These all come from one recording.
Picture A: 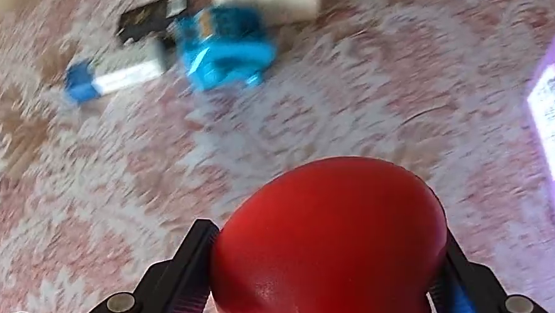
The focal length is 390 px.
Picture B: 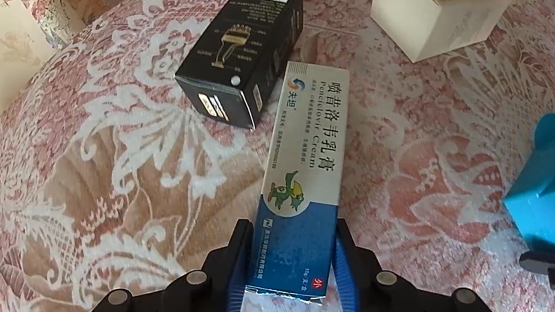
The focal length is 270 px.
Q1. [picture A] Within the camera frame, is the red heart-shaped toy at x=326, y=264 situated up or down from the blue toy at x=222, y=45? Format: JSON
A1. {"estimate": "down"}

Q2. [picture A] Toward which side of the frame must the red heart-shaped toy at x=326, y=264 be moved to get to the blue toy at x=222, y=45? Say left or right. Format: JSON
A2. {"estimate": "left"}

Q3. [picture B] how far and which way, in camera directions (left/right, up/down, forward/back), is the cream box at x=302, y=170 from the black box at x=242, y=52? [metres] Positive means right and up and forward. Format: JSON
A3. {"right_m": 0.028, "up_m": -0.055, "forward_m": -0.002}

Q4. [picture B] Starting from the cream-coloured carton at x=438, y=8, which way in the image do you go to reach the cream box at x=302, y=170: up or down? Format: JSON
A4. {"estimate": "down"}

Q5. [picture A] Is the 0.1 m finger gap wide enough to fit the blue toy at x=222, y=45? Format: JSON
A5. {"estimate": true}

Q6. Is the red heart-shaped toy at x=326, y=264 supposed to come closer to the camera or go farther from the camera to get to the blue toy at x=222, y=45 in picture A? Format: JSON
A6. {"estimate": "farther"}

